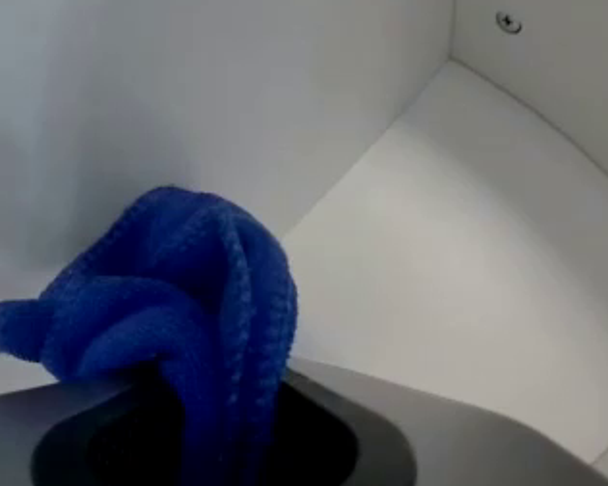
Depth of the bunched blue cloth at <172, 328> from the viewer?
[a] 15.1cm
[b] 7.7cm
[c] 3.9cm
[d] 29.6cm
[b] 7.7cm
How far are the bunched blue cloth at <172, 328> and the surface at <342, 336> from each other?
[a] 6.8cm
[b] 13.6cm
[b] 13.6cm
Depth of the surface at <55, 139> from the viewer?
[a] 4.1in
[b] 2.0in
[b] 2.0in
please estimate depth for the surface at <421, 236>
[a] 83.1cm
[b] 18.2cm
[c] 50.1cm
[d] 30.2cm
[b] 18.2cm
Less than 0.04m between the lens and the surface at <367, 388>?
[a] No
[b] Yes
[a] No
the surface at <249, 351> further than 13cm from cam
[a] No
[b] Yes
[a] No
